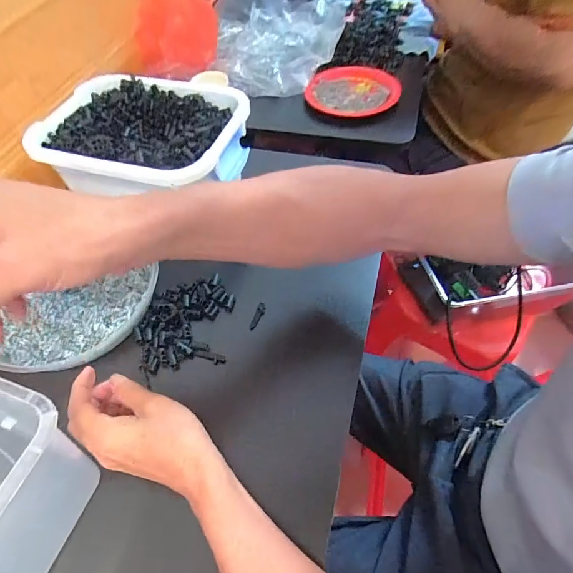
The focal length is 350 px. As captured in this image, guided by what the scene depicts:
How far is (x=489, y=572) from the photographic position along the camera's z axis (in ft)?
1.20

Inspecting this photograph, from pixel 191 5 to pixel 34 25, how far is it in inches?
10.23

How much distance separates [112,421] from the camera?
26.7 centimetres

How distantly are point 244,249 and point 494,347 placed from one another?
0.64 metres

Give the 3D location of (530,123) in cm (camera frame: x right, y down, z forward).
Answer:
(46.7, -30.7, 76.3)

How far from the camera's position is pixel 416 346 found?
80.9 cm

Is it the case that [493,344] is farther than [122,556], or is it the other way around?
[493,344]

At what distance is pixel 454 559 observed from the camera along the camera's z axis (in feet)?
1.25

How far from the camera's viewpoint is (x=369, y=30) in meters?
0.84

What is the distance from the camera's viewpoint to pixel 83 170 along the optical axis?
1.325ft

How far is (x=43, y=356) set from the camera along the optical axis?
371 millimetres

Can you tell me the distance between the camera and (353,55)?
77.4 cm

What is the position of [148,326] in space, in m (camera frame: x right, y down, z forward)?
(-0.163, 0.048, 0.400)

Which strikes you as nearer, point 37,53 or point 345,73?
point 37,53

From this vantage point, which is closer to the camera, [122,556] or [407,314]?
[122,556]

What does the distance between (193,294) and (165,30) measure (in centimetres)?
53.8

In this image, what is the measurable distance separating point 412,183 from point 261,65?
21.16 inches

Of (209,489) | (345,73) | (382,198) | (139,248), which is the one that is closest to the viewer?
(139,248)

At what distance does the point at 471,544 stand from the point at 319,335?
12.13 inches

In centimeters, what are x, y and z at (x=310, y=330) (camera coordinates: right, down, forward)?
(3.4, 7.0, 53.5)

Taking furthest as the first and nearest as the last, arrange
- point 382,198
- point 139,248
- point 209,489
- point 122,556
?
point 122,556 → point 382,198 → point 209,489 → point 139,248

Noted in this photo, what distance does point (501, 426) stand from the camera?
462 mm

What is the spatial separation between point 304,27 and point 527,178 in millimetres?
626
